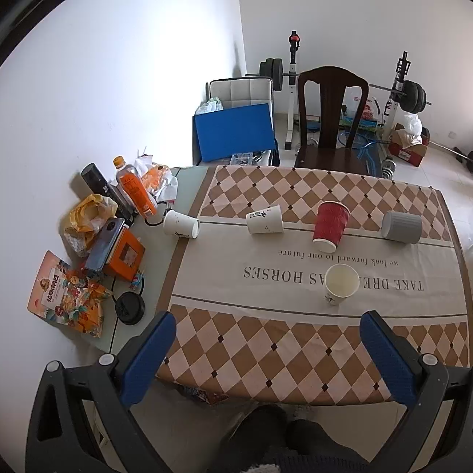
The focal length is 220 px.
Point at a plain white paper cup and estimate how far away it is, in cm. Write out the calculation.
Location: (180, 229)
Edge pixels: (178, 237), (184, 214)
Apparent size = √((184 - 178)² + (237 - 214)²) = 24 px
Actual size ≈ 6.4 cm
Depth = focal length × actual size / apparent size = 220 × 6.4 / 24 = 58.7 cm
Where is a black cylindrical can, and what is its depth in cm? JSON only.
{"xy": [99, 185], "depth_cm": 48.7}
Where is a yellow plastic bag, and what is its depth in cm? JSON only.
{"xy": [90, 215], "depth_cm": 47.9}
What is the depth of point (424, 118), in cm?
180.0
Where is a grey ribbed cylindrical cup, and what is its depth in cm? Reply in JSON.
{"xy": [401, 227], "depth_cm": 52.0}
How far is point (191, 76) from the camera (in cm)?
92.7
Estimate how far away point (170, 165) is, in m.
0.962
